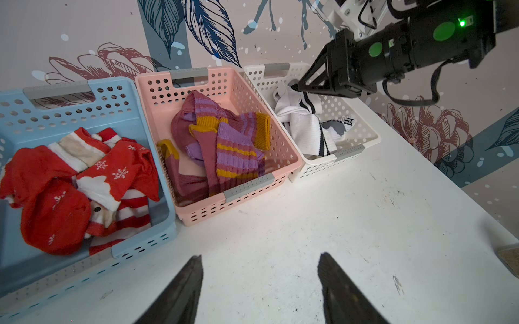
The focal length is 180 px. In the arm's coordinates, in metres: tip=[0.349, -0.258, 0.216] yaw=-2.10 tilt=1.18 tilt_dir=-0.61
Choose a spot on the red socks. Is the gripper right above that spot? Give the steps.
Red socks: pixel (56, 196)
Where the gripper would land: (229, 298)
Gap right in the image ≈ -0.257 m
Gap up in the image ≈ 0.105 m
Image right, in the arm's axes = (cos(yaw), sin(yaw)) = (cos(-2.10), sin(-2.10)) = (-0.505, -0.863)
Image up, in the arm's axes = (-sin(yaw), cos(yaw)) = (0.863, -0.505)
Move = gap right × image right + gap up × image up = -0.257 × (-0.505, -0.863) + 0.105 × (0.863, -0.505) = (0.220, 0.169) m
New position = tip + move = (0.349, -0.258) + (0.220, 0.169) = (0.569, -0.089) m
Length of the move = √(0.220² + 0.169²) = 0.277 m
Lined up (within 0.02 m)? 0.277 ≥ 0.02, so no
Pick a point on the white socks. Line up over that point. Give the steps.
White socks: pixel (305, 125)
Where the gripper would land: (229, 298)
Gap right in the image ≈ 0.116 m
Gap up in the image ≈ 0.251 m
Image right, in the arm's axes = (cos(yaw), sin(yaw)) = (cos(-2.10), sin(-2.10)) = (-0.505, -0.863)
Image up, in the arm's axes = (-sin(yaw), cos(yaw)) = (0.863, -0.505)
Move = gap right × image right + gap up × image up = 0.116 × (-0.505, -0.863) + 0.251 × (0.863, -0.505) = (0.158, -0.227) m
New position = tip + move = (0.349, -0.258) + (0.158, -0.227) = (0.507, -0.485) m
Length of the move = √(0.158² + (-0.227)²) = 0.277 m
Lined up already (within 0.02 m)? 0.277 ≥ 0.02, so no
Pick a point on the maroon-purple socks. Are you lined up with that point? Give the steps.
Maroon-purple socks: pixel (230, 148)
Where the gripper would land: (229, 298)
Gap right in the image ≈ -0.023 m
Gap up in the image ≈ 0.207 m
Image right, in the arm's axes = (cos(yaw), sin(yaw)) = (cos(-2.10), sin(-2.10)) = (-0.505, -0.863)
Image up, in the arm's axes = (-sin(yaw), cos(yaw)) = (0.863, -0.505)
Move = gap right × image right + gap up × image up = -0.023 × (-0.505, -0.863) + 0.207 × (0.863, -0.505) = (0.190, -0.085) m
New position = tip + move = (0.349, -0.258) + (0.190, -0.085) = (0.539, -0.343) m
Length of the move = √(0.190² + (-0.085)²) = 0.208 m
Lined up (within 0.02 m)? 0.208 ≥ 0.02, so no
